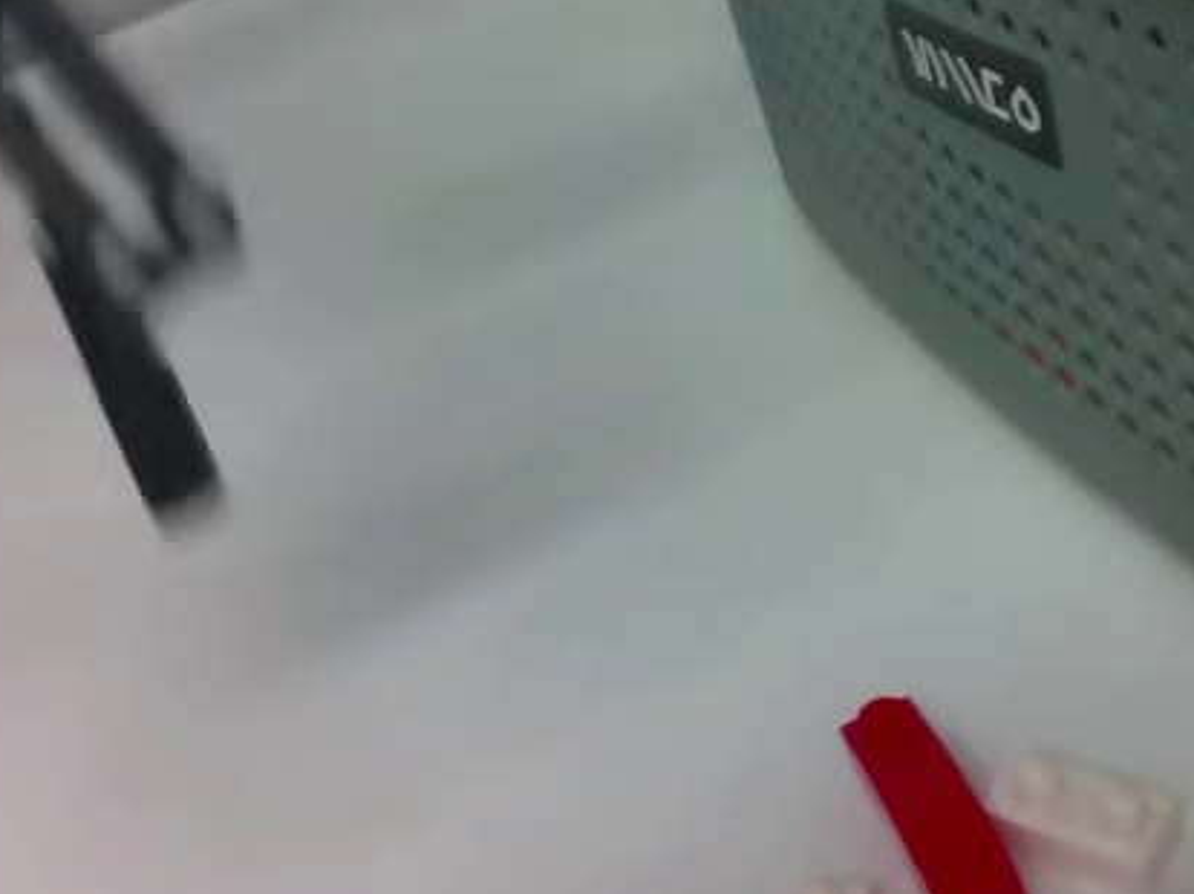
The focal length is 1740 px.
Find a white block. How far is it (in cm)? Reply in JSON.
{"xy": [1103, 820], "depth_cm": 30.8}
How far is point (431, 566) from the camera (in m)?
0.420
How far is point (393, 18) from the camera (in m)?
0.683
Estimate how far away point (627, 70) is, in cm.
59.8
